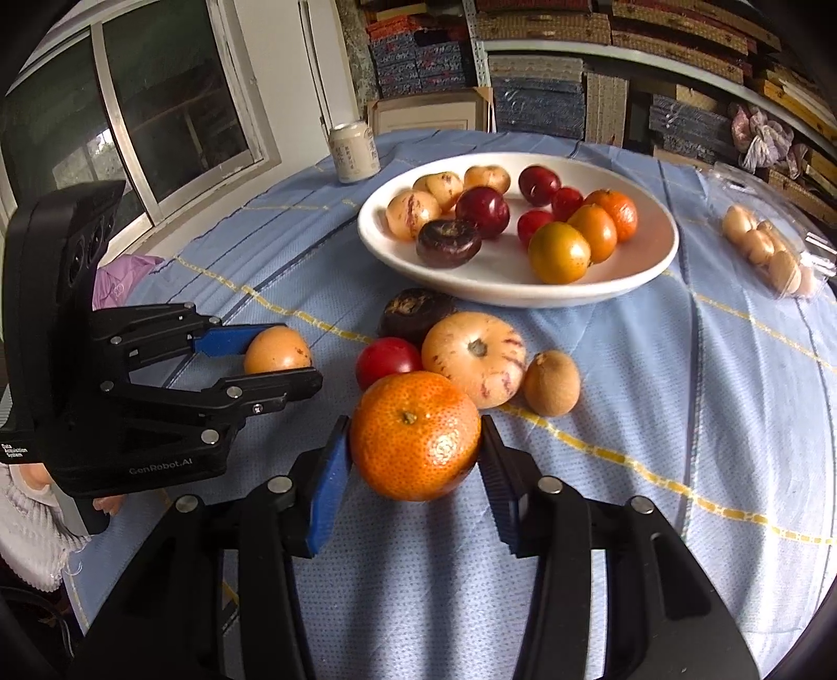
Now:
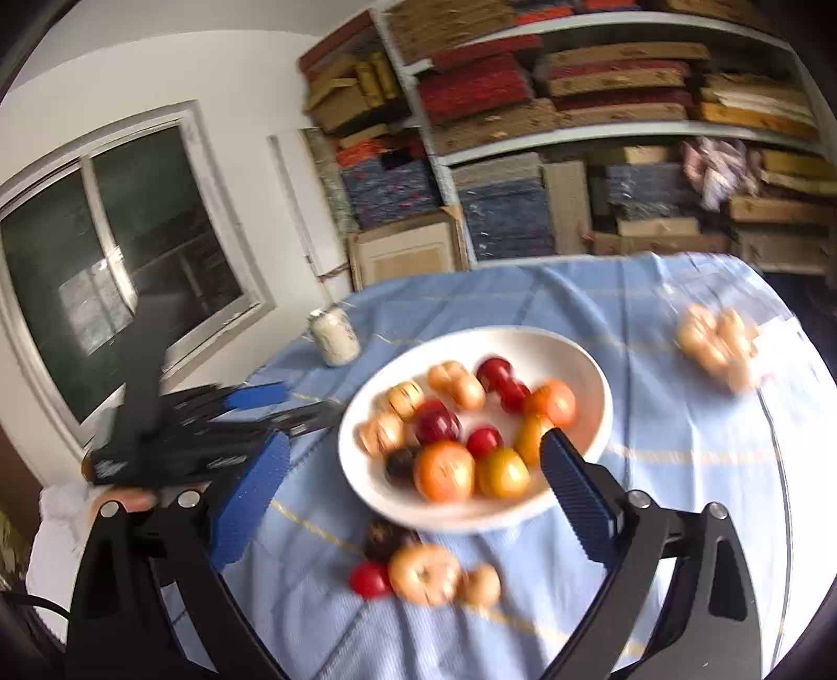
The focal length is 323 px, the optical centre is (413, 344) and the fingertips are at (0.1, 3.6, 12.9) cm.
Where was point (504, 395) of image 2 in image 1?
[556, 201]
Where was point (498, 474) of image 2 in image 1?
[559, 245]
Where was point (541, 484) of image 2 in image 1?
[608, 276]
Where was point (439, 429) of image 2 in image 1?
[484, 205]
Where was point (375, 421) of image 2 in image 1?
[408, 195]
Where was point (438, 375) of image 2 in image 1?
[479, 174]
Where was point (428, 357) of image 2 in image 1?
[466, 165]
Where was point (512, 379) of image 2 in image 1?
[566, 188]
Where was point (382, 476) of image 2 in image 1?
[409, 255]
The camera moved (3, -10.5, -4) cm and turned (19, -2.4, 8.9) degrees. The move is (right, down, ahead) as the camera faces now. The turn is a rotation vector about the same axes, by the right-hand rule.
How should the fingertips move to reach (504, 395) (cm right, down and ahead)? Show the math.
Same point in image 1: (556, 201)
Lens distortion: too large to triangulate
Depth by eye ≈ 28.7 cm
Right of the camera ≈ 8.4 cm
Down from the camera ≈ 4.6 cm
From the fingertips = (right, down, depth) - fingertips = (8.4, 4.6, 28.7) - (0.1, 3.6, 12.9) = (8.3, 1.0, 15.8) cm
Between the fingers? no
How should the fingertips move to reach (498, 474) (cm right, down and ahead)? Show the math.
Same point in image 1: (559, 245)
Lens distortion: too large to triangulate
Depth by eye ≈ 20.5 cm
Right of the camera ≈ 5.9 cm
Down from the camera ≈ 9.0 cm
From the fingertips = (right, down, depth) - fingertips = (5.9, 9.0, 20.5) - (0.1, 3.6, 12.9) = (5.8, 5.4, 7.6) cm
Between the fingers? no
